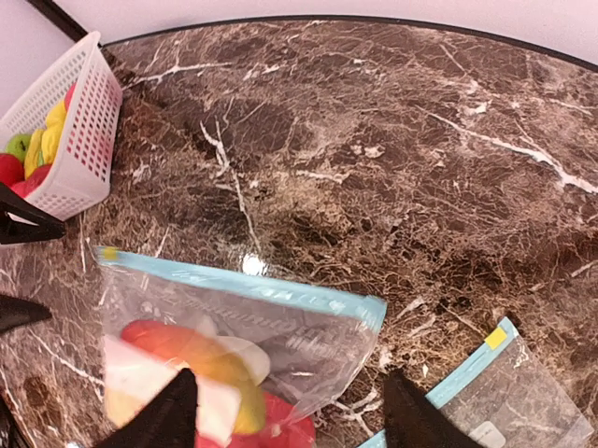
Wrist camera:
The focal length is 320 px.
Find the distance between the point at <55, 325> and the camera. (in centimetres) Roughly 33.2 centimetres
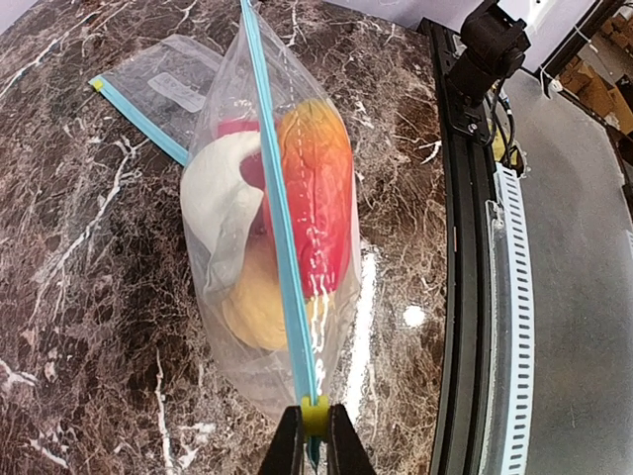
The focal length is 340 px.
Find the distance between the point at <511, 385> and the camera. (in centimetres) Roughly 28.1 centimetres
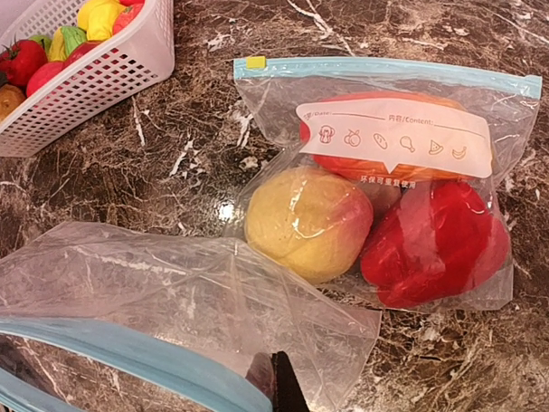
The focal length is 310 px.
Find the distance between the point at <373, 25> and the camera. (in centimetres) Roughly 26.8 centimetres
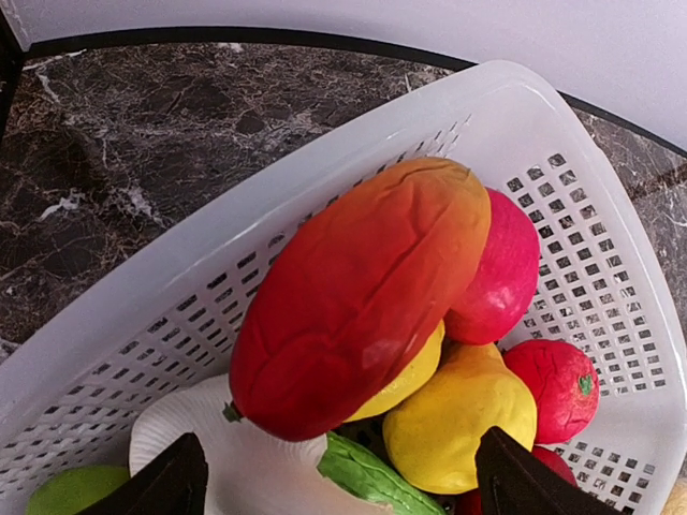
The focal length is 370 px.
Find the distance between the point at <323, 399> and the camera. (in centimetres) Roughly 7.9 centimetres
